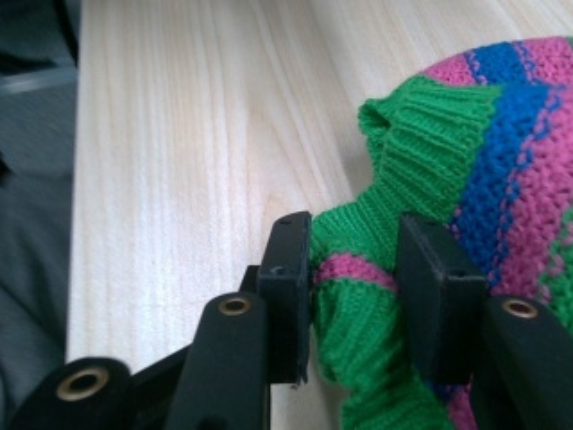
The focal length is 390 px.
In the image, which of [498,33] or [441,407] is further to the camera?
[498,33]

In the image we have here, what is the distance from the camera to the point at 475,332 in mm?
63

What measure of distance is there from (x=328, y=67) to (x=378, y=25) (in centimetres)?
3.4

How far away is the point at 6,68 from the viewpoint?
1121 mm

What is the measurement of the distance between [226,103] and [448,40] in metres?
0.098

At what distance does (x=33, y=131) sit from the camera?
1055mm

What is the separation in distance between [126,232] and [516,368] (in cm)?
12.1

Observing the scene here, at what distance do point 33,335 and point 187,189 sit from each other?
153 mm

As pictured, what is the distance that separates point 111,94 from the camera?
0.166m

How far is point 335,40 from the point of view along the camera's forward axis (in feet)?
0.550

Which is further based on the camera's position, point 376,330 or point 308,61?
point 308,61

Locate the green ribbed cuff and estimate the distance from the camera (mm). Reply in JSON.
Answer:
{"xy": [357, 296], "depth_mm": 78}

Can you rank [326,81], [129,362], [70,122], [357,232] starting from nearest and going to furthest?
[357,232], [129,362], [326,81], [70,122]

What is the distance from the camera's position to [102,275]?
129 millimetres

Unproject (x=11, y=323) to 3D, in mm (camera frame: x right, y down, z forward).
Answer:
(-151, 60, 225)

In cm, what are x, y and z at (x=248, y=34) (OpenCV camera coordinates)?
(-1.7, -8.0, 17.4)

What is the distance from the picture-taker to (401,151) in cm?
8.7

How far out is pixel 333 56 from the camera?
163 millimetres
